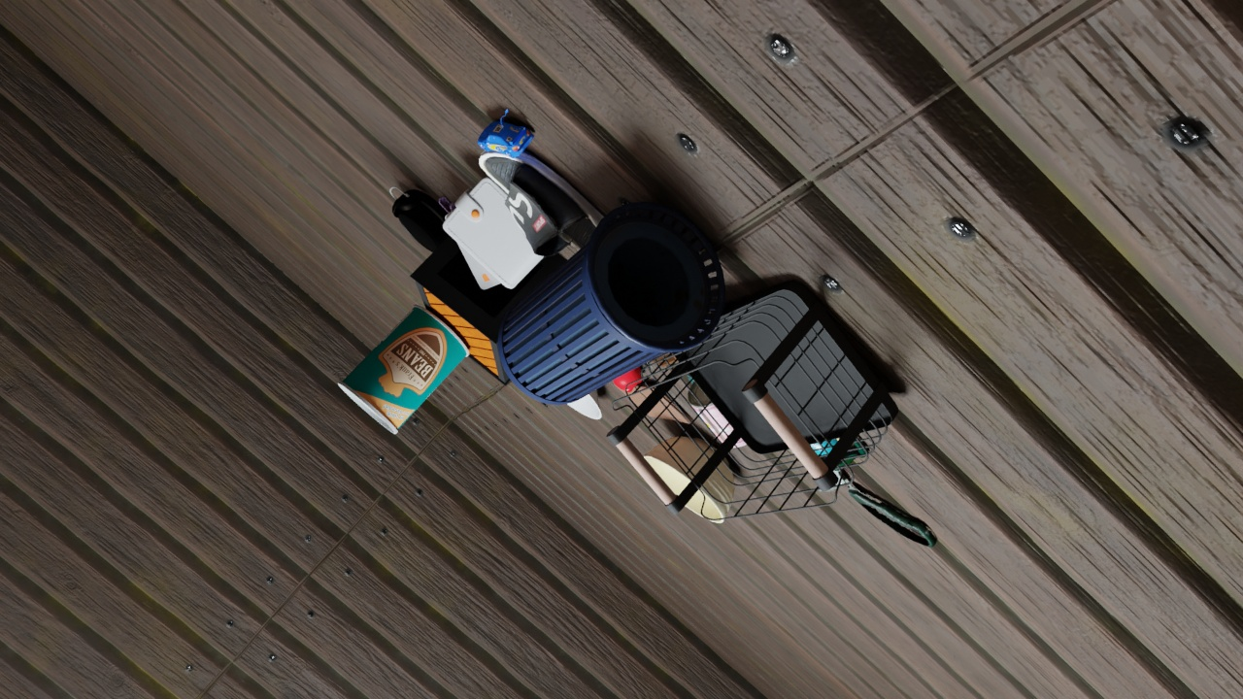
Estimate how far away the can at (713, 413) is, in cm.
103.2
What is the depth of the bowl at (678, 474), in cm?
132.2
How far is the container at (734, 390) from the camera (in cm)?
83.5
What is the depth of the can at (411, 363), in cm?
118.8
